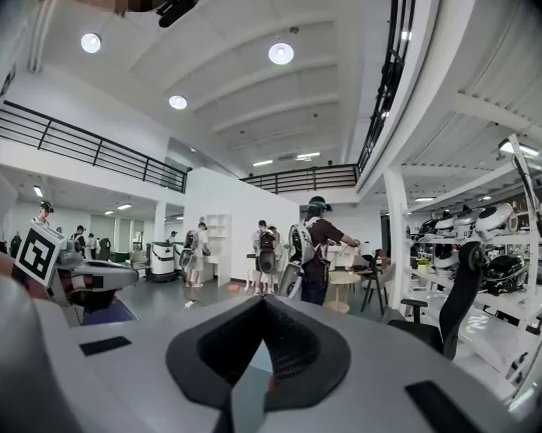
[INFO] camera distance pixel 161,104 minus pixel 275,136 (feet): -9.5
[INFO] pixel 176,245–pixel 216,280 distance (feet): 5.4
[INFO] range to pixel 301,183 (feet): 17.6
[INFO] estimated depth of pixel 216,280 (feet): 13.0
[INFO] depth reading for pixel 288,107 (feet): 17.3
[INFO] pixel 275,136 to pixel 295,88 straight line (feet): 8.6
